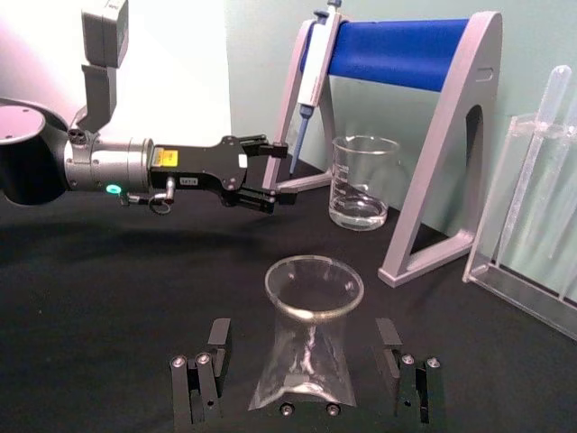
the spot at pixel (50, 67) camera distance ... 84.6 cm
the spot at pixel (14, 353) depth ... 30.2 cm
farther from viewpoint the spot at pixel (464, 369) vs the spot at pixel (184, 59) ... the spot at pixel (184, 59)
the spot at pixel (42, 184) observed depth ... 33.2 cm
